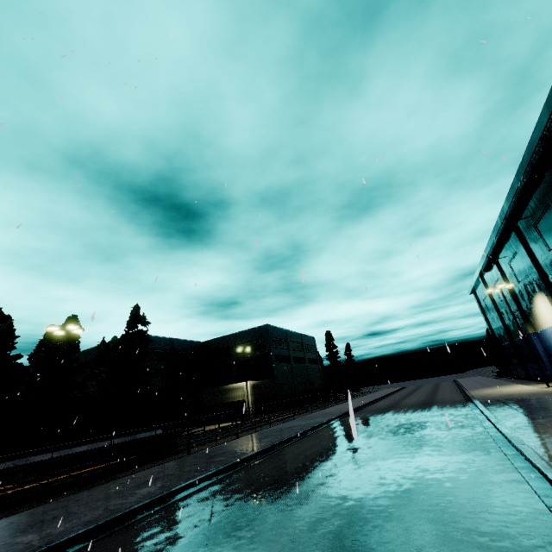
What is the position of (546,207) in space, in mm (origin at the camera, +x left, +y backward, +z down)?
(-20665, -21094, -5240)

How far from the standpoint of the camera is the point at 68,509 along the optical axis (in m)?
9.92

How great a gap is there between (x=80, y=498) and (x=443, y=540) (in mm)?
13072

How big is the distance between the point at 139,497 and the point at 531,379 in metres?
46.8

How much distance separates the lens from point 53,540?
287 inches

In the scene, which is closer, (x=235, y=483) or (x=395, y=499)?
(x=395, y=499)

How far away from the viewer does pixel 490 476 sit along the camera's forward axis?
7.82 meters

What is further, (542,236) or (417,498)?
(542,236)

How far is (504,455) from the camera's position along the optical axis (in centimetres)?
933

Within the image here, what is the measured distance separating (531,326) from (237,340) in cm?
4407

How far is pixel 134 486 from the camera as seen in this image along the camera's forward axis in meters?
11.8

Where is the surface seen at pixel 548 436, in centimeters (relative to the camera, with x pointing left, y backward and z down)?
(-960, -971, 566)

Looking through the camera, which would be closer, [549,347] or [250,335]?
[549,347]

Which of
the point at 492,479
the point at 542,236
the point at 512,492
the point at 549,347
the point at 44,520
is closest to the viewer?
the point at 512,492

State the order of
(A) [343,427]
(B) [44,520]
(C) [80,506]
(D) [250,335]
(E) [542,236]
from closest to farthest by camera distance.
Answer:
1. (B) [44,520]
2. (C) [80,506]
3. (A) [343,427]
4. (E) [542,236]
5. (D) [250,335]

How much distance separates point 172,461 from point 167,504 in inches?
296

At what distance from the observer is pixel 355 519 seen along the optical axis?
6.55 metres

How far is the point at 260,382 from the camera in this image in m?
44.6

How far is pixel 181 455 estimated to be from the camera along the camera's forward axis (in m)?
18.0

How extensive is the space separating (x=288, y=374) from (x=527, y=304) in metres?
38.2

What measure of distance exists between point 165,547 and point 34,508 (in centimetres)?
929

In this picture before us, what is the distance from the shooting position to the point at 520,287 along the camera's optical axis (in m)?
31.0

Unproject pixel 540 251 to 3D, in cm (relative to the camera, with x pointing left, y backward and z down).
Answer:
(-2309, -2411, -215)
